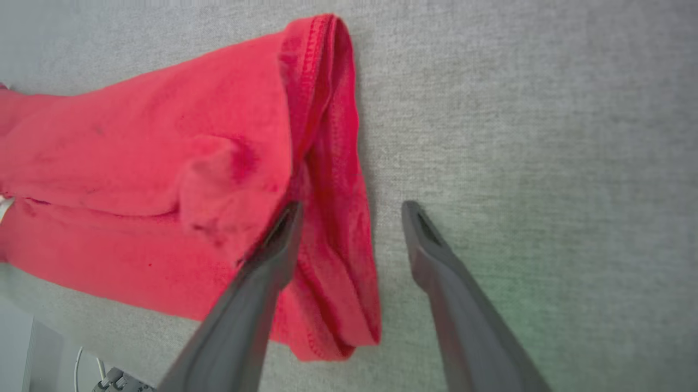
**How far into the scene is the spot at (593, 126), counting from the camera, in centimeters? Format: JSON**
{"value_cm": 8.7}

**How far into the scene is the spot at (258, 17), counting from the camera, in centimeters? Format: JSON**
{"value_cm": 14.0}

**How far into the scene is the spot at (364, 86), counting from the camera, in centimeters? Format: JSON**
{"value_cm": 11.4}

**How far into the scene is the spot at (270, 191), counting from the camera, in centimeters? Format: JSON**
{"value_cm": 10.1}

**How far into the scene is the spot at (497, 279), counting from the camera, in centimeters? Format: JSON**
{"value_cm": 9.3}

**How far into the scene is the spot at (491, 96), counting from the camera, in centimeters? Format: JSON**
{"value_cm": 9.8}

